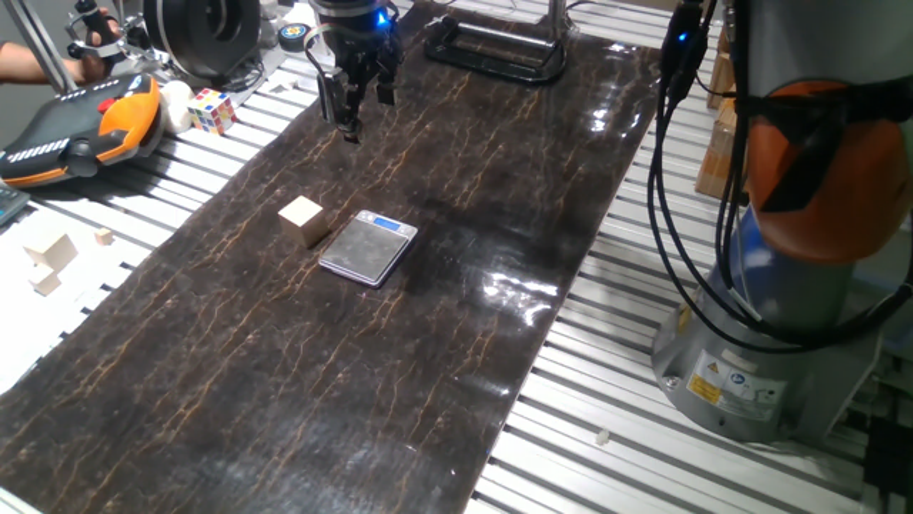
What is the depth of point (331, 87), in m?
0.73
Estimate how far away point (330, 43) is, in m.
0.73
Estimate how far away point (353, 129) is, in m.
0.80
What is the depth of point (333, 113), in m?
0.77
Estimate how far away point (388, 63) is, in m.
0.81
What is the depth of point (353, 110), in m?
0.78
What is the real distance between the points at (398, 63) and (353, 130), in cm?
11.5
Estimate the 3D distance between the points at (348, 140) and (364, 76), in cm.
8.3
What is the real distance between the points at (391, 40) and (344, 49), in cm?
9.7
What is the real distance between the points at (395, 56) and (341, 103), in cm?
12.5
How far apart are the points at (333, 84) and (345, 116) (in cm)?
5.4
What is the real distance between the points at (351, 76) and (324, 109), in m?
0.05
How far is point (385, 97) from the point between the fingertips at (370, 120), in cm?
4.4
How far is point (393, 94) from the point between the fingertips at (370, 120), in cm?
4.7
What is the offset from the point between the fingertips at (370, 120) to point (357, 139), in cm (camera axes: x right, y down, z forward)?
-1.1, 3.0, -3.5
